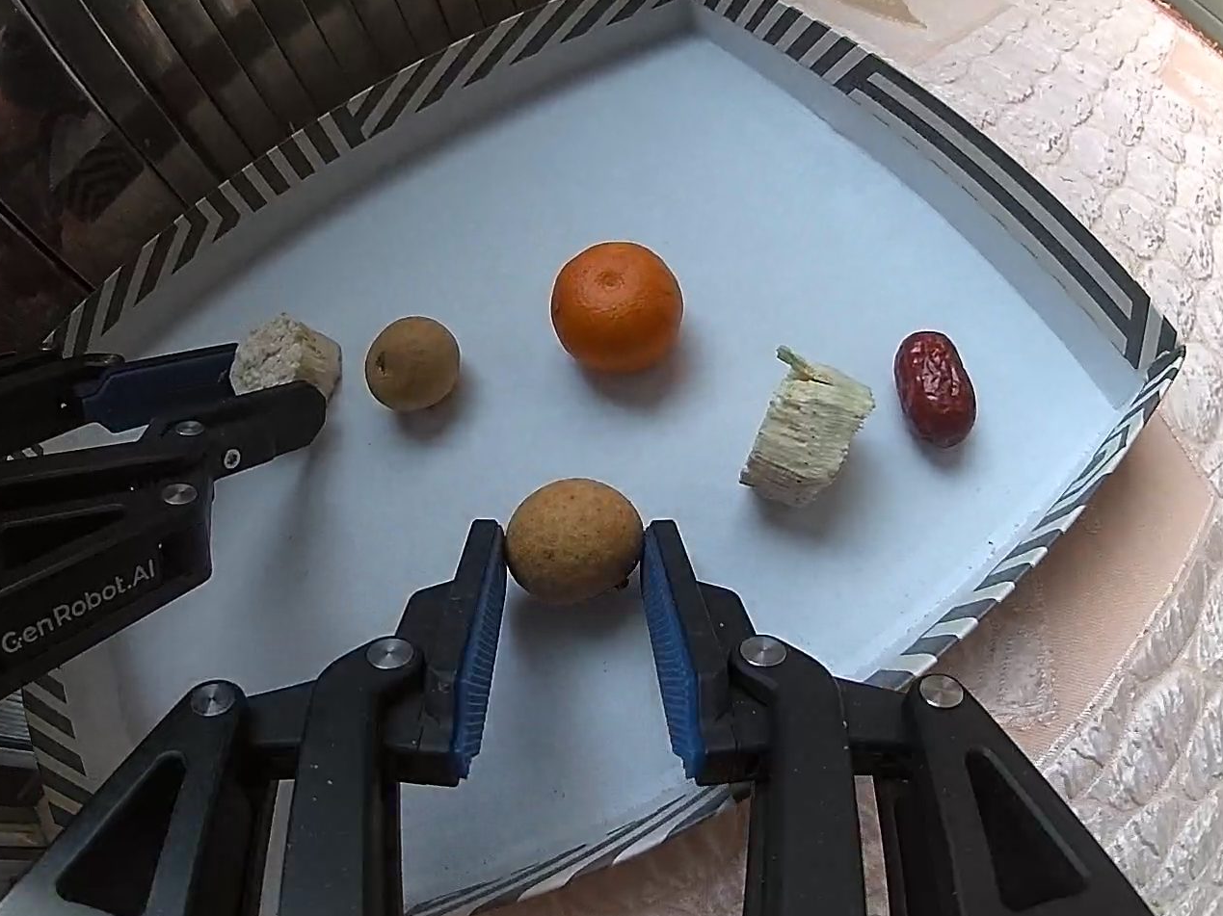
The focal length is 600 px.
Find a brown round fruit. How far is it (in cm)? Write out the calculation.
Pixel: (575, 537)
Edges: (548, 485), (597, 594)
Span in pixels = sqrt((597 - 548)^2 + (594 - 485)^2) = 120 px
Real span: about 2.4 cm
Distance from the camera = focal length * real span / span in pixels = 600 * 2.4 / 120 = 12.0 cm
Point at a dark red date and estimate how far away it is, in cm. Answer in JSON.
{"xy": [934, 385], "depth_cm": 11.8}
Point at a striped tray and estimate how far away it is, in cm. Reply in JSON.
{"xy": [827, 211], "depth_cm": 16.3}
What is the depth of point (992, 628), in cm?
10.5
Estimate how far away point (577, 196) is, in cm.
18.6
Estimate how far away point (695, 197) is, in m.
0.18
